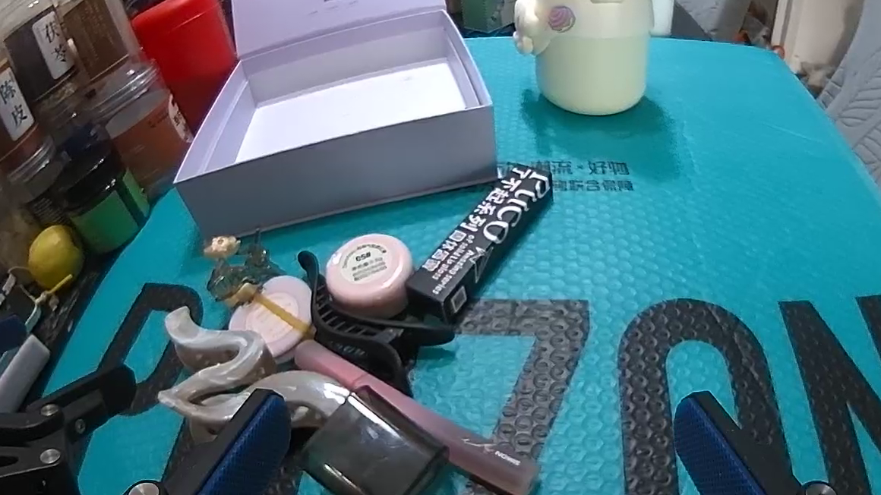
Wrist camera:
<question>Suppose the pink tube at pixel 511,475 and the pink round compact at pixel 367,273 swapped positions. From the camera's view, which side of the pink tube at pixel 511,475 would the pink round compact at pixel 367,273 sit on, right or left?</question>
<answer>right</answer>
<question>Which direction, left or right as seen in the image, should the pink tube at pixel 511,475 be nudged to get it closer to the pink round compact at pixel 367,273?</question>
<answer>left</answer>
